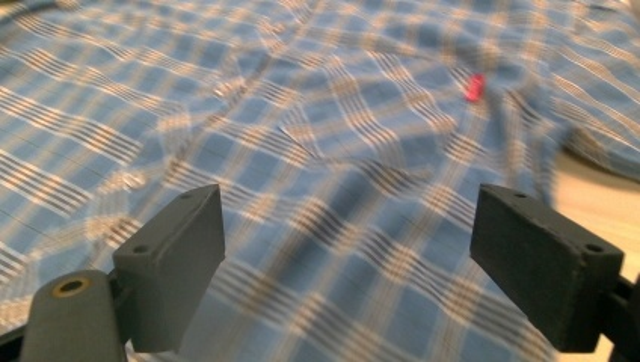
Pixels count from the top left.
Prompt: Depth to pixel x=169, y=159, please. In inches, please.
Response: 8.6 in.

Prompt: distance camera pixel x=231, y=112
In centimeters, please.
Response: 24.1 cm.

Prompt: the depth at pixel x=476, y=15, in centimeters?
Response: 30.3 cm.

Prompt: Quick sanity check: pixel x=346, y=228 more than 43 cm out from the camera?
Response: No.

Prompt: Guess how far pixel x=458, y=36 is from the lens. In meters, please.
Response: 0.280 m.

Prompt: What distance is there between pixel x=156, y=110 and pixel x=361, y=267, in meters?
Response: 0.192 m.

